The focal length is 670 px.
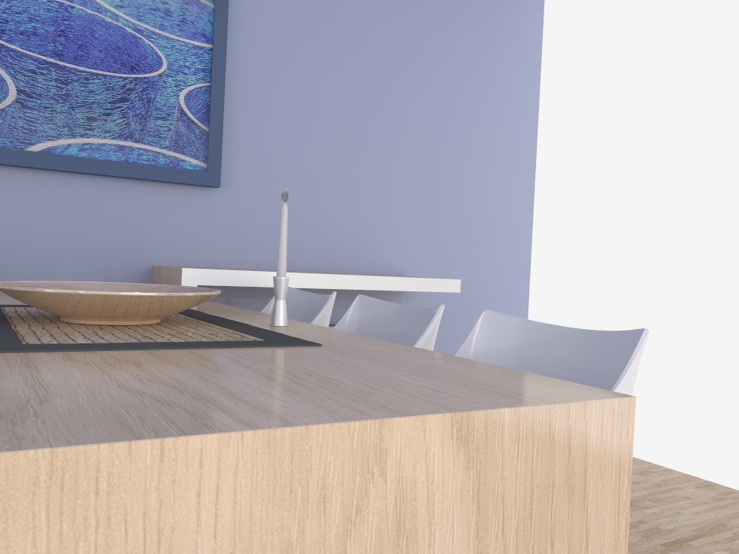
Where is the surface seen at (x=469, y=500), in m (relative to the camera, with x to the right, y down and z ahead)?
(0.12, 0.26, 0.77)

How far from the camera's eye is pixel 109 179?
9.05 ft

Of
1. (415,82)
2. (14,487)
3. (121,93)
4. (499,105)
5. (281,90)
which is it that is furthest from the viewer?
(499,105)

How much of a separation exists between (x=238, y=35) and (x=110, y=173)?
2.84 feet

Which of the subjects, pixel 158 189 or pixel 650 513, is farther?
pixel 158 189

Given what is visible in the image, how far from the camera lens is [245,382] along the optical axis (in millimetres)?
877

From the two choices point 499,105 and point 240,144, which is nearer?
point 240,144

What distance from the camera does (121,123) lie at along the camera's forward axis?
271 centimetres

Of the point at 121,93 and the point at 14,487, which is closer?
the point at 14,487

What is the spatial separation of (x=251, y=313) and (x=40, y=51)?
55.6 inches

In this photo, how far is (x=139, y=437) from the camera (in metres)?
0.59

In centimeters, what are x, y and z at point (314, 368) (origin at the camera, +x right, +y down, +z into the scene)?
(-8, 14, 102)

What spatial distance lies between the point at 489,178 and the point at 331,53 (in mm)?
1146

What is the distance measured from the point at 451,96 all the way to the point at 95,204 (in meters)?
1.92

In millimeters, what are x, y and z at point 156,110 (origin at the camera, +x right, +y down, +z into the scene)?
(-880, -688, 2776)

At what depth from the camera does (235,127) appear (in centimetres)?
302

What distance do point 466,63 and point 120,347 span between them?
301 centimetres

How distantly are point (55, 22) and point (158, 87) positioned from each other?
1.42 feet

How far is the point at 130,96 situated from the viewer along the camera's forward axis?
2722 millimetres

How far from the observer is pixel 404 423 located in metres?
0.72

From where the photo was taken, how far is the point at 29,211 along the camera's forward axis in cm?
261

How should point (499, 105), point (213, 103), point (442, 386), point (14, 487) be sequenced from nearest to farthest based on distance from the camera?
point (14, 487)
point (442, 386)
point (213, 103)
point (499, 105)

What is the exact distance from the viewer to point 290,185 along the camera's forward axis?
10.4 feet
